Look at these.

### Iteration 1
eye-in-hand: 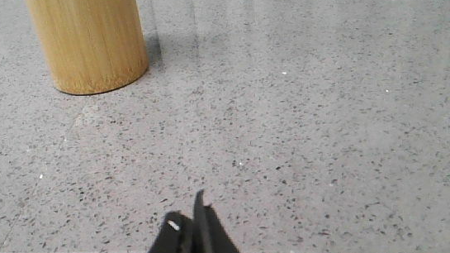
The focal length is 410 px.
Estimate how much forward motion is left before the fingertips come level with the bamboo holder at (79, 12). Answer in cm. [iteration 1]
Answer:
~19.2 centimetres
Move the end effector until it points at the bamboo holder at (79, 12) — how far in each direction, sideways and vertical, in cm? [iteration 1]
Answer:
7.5 centimetres to the left and 4.8 centimetres up

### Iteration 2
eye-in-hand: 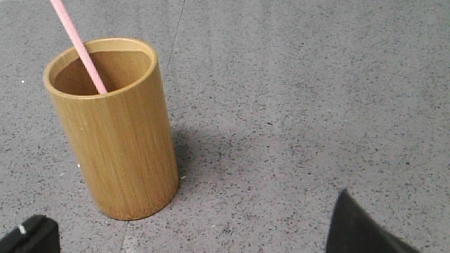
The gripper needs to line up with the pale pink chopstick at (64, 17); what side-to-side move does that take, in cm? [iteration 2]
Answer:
9.3 centimetres to the left
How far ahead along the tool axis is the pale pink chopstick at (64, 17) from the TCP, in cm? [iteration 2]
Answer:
~21.4 centimetres
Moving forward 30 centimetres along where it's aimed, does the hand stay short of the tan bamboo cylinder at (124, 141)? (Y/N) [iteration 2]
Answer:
N
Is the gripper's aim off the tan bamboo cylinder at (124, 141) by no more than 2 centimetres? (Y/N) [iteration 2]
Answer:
N
